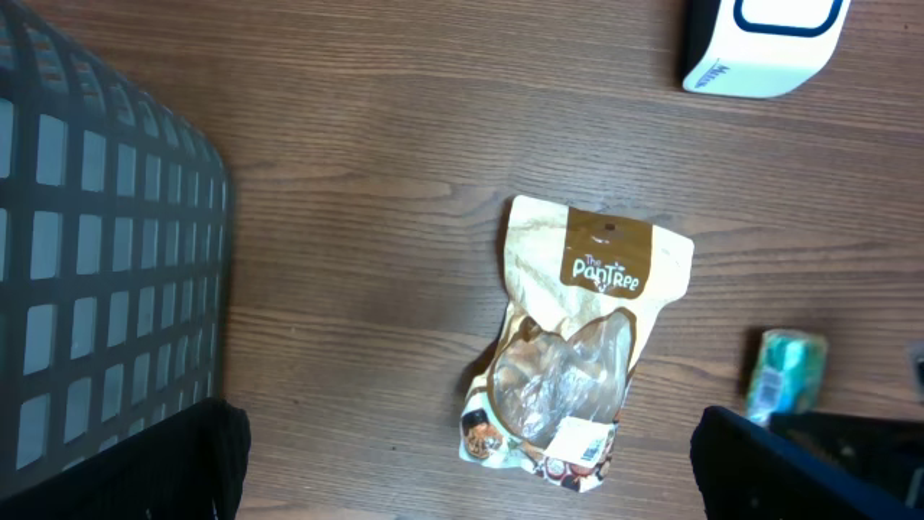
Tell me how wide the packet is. 5.3 centimeters.
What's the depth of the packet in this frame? 36.7 centimeters.
